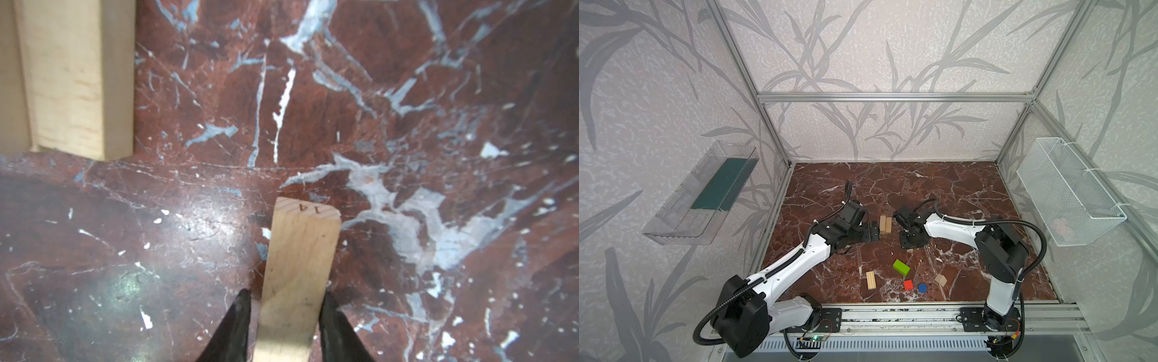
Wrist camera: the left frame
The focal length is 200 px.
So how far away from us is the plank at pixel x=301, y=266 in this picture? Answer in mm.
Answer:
78 mm.
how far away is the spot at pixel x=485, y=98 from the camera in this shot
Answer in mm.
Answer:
72 mm.
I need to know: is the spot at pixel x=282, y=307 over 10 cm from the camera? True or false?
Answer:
False.
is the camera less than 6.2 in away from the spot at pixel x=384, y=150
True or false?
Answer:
True.
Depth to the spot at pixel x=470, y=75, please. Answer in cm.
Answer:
7.1 cm.
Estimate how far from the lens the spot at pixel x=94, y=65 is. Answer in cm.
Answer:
6.4 cm.
